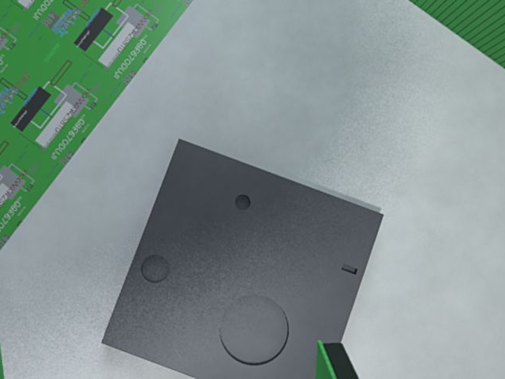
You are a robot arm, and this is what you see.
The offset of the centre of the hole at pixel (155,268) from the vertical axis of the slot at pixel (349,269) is 14.4 centimeters.
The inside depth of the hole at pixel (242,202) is 0.6 centimeters.
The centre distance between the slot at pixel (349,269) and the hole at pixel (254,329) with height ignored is 8.4 centimeters.
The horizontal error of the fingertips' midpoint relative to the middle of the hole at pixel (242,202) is 6.5 centimeters.
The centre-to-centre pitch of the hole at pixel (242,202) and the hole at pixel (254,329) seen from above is 9.4 centimeters.
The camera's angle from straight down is 8 degrees.
